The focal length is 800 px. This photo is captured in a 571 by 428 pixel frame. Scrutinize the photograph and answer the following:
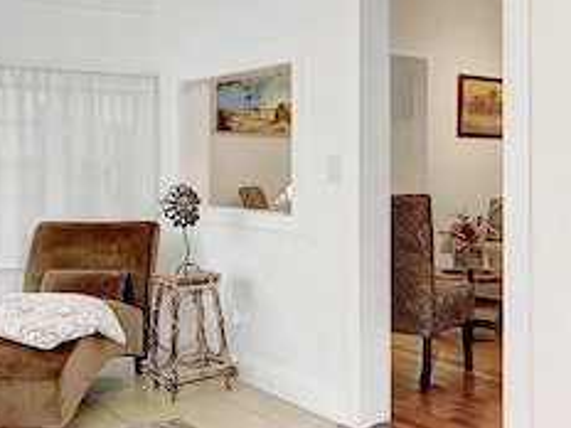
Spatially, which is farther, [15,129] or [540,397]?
[15,129]

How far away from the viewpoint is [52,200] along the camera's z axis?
5300 mm

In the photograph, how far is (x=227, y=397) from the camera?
4.41 m

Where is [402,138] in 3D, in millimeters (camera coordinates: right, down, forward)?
(972, -623, 6452)

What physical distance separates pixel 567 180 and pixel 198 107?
3186 millimetres

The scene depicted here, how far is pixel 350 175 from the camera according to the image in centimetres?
377

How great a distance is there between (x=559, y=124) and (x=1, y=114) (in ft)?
12.0

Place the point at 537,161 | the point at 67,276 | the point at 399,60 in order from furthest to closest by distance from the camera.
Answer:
the point at 399,60
the point at 67,276
the point at 537,161

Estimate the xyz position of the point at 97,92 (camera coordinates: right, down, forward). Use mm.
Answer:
(-1220, -814, 5386)

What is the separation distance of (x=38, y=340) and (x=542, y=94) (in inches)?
96.1

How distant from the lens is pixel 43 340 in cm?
373

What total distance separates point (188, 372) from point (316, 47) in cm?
200

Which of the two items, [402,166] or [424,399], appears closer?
[424,399]

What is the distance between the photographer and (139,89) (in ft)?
18.1

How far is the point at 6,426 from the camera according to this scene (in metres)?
3.56

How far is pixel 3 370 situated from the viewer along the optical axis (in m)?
3.54

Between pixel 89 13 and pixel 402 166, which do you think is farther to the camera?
pixel 402 166

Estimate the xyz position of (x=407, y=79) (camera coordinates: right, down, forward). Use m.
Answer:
(0.99, -1.08, 6.26)

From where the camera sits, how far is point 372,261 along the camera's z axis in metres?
3.77

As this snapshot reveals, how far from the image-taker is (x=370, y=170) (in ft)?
12.3

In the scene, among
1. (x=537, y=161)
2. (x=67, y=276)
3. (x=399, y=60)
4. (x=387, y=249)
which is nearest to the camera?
(x=537, y=161)

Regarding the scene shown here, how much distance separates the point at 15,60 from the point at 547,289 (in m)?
3.77

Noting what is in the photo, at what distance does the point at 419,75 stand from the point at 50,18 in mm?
2668
